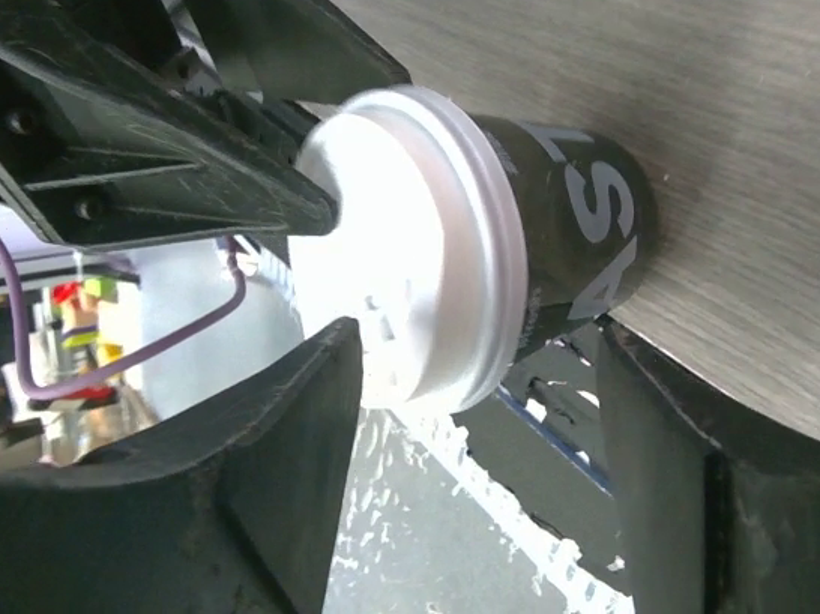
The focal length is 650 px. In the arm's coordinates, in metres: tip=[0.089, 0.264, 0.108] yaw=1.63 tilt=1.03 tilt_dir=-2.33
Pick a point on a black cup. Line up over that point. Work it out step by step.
Black cup: at (575, 177)
Going straight down, the gripper lands at: (477, 340)
Offset right in the image: about -0.012 m (as if seen from straight overhead; perspective puts the point's pixel right of the landing spot)
Offset up in the image: about 0.034 m
Image right, in the arm's axes = (cos(yaw), sin(yaw)) = (cos(1.63), sin(1.63)) = (-0.059, 0.998)
Image up, in the arm's axes = (-sin(yaw), cos(yaw)) = (-0.998, -0.059)
Move = offset right * image right + offset up * image up = -0.012 * (-0.059, 0.998) + 0.034 * (-0.998, -0.059) = (-0.033, -0.014) m
Goal = tip + move = (0.089, 0.264) + (-0.033, -0.014) = (0.056, 0.250) m
Distance to move = sqrt((-0.033)^2 + (-0.014)^2) = 0.036 m
Lined up to begin with (within 0.02 m)? 0.036 >= 0.02, so no
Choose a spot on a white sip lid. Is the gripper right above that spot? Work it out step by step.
White sip lid: at (416, 269)
Going straight down, the gripper lands at: (477, 340)
Offset right in the image: about -0.011 m
Offset up in the image: about 0.016 m
Image right, in the arm's axes = (cos(yaw), sin(yaw)) = (cos(1.63), sin(1.63)) = (-0.059, 0.998)
Image up, in the arm's axes = (-sin(yaw), cos(yaw)) = (-0.998, -0.059)
Move = offset right * image right + offset up * image up = -0.011 * (-0.059, 0.998) + 0.016 * (-0.998, -0.059) = (-0.015, -0.012) m
Goal = tip + move = (0.089, 0.264) + (-0.015, -0.012) = (0.074, 0.252) m
Distance to move = sqrt((-0.015)^2 + (-0.012)^2) = 0.019 m
Lined up (within 0.02 m)? 0.019 < 0.02, so yes
